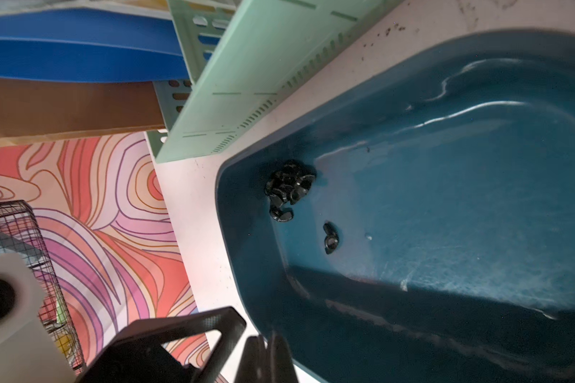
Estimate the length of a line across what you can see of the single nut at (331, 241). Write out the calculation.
Actual size ≈ 2.5 cm
Edges: (330, 222), (332, 252)
Apparent size = √((332 − 330)² + (252 − 222)²) = 30 px
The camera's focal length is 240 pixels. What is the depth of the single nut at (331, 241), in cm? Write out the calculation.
Distance = focal length × actual size ÷ apparent size = 240 × 2.5 ÷ 30 = 20.0 cm
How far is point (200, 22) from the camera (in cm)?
17.5
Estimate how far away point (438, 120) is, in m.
0.133
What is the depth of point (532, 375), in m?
0.126
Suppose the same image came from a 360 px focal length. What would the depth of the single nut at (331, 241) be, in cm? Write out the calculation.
Distance = focal length × actual size ÷ apparent size = 360 × 2.5 ÷ 30 = 30.0 cm
